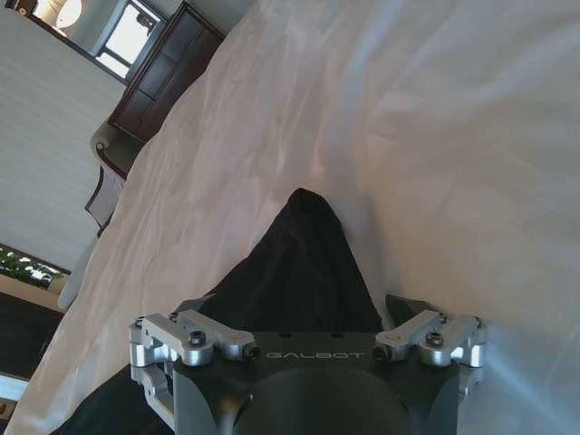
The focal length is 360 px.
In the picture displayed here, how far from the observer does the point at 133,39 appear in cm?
304.5

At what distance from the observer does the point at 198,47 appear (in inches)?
108.20

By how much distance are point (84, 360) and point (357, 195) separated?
51.7 cm

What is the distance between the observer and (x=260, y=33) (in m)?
0.826

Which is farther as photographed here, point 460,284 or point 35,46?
point 35,46

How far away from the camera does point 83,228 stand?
394.1 cm

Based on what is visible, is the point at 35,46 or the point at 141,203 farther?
the point at 35,46

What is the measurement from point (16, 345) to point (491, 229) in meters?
5.189

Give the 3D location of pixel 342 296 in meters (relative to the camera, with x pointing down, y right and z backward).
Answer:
(0.044, 0.033, -0.208)

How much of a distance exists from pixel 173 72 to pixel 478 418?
3113 mm

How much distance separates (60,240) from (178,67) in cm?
250.1

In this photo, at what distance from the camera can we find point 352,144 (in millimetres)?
293

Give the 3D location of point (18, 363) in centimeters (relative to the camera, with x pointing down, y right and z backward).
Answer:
(159.9, -299.0, -395.0)

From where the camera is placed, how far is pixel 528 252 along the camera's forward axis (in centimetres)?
14.8

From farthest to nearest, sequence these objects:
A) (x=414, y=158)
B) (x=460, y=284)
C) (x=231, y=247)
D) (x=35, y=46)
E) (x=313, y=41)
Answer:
(x=35, y=46), (x=313, y=41), (x=231, y=247), (x=414, y=158), (x=460, y=284)

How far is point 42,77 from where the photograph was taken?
309.1cm

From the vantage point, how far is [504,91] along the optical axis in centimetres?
19.8
